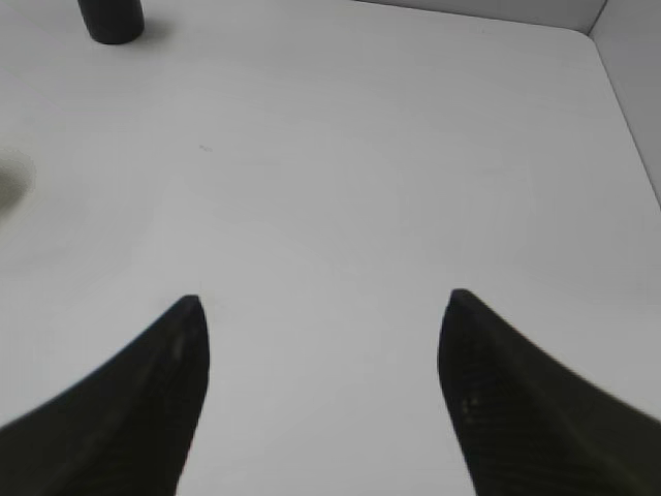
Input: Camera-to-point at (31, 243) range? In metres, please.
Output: Approximately 0.372 m
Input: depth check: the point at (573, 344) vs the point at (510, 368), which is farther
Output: The point at (573, 344)
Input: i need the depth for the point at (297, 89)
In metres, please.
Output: Approximately 0.502 m
